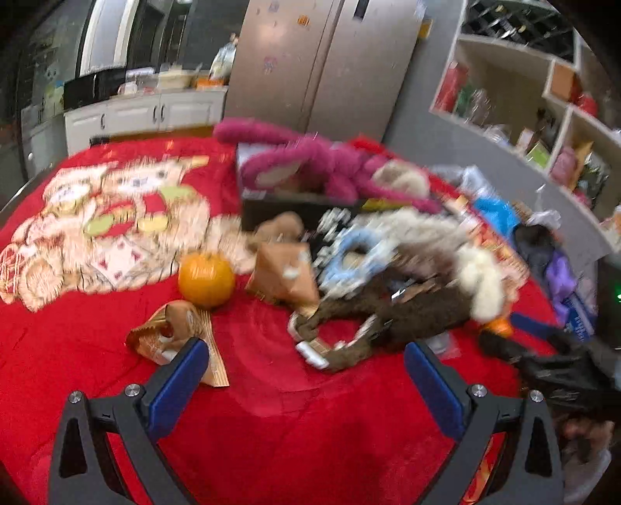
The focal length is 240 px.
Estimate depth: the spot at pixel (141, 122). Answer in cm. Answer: Its depth is about 110.3 centimeters.
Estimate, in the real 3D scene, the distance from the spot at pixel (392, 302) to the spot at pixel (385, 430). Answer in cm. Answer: 8.9 centimeters or so.
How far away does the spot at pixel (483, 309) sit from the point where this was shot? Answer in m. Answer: It's 0.169 meters away.
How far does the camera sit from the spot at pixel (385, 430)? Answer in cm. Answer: The spot at pixel (385, 430) sits about 11.6 centimeters away.
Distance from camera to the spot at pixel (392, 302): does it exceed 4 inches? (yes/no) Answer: yes
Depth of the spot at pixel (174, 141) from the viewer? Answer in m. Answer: About 0.359 meters.
